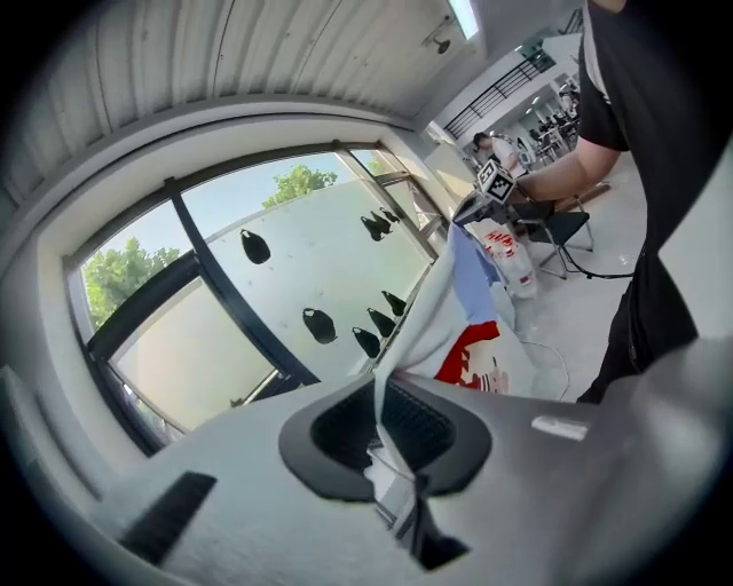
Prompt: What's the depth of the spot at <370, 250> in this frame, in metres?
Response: 1.49

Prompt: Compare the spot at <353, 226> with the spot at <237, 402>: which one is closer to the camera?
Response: spot at <237, 402>

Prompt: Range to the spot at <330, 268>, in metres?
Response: 1.22

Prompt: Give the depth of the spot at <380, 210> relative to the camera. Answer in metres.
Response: 1.76

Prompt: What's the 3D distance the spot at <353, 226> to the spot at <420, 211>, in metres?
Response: 1.20

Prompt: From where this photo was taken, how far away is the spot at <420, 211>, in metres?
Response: 2.19

